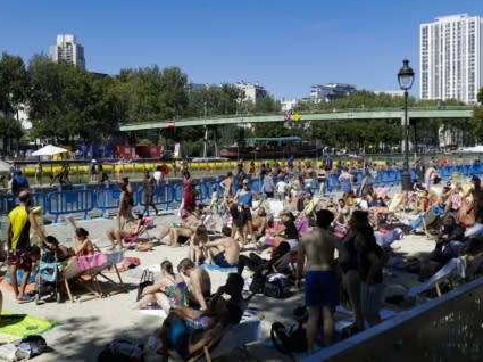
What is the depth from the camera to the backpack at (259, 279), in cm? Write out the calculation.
Opposite edges: (262, 268), (255, 293)
Real size across the line of sight ≈ 39.0 cm
Apparent size = √((262 - 255)² + (293 - 268)²) = 26 px
Focal length ≈ 590 px
Distance = focal length × real size / apparent size = 590 × 39.0 / 26 = 885.0 cm
